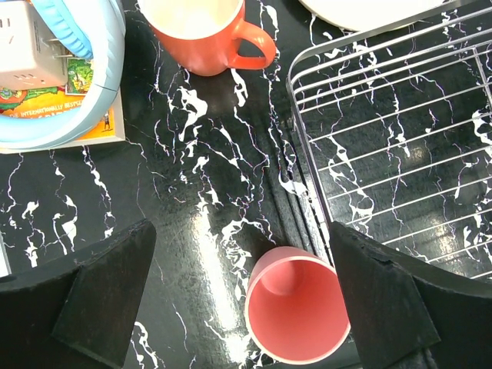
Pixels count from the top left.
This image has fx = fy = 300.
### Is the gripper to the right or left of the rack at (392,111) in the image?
left

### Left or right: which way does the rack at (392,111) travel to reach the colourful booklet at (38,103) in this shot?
left

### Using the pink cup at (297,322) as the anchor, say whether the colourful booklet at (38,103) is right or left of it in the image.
left

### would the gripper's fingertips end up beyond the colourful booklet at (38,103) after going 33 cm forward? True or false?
True.

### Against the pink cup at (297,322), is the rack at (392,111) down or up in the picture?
up

